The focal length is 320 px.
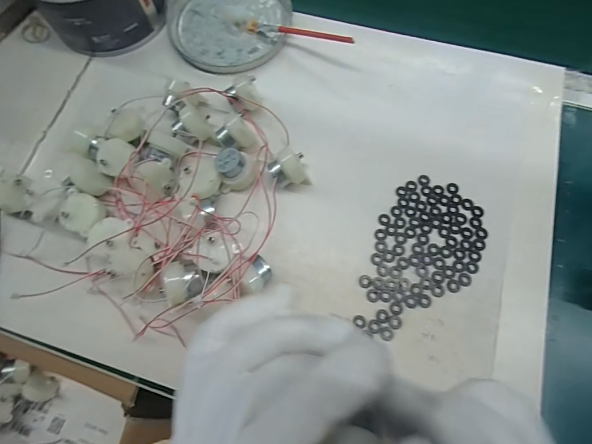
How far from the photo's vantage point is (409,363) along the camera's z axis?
9.60 inches

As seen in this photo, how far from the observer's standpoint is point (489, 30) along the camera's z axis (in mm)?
828

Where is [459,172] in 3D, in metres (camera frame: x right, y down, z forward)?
(0.147, -0.044, 0.289)

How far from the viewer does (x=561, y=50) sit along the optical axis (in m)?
0.77

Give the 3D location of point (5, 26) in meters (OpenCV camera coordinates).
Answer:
(-0.316, -0.212, 0.350)

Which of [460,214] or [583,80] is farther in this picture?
[583,80]

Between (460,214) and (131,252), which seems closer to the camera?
(131,252)

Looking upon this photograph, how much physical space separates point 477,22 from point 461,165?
0.78 metres

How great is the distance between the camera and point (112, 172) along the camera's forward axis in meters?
0.28

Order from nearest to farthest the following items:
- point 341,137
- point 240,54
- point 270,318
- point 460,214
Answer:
point 270,318
point 460,214
point 341,137
point 240,54

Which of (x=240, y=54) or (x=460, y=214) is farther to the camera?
(x=240, y=54)

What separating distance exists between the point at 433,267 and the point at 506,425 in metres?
0.13

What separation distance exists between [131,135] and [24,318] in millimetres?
184

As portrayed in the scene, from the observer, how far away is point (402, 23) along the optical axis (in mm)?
901

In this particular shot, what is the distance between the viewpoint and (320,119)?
0.31 metres

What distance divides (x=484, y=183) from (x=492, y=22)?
2.580 feet

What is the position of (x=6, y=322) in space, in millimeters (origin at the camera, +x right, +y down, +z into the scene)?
(-247, 86, 275)

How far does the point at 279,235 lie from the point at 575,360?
0.801 ft

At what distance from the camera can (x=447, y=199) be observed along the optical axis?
28.2 centimetres

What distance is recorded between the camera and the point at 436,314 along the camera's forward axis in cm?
25.4

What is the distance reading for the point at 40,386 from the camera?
377mm

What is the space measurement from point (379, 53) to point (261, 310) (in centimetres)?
29.3

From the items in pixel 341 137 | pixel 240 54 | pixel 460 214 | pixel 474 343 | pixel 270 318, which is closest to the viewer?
pixel 270 318
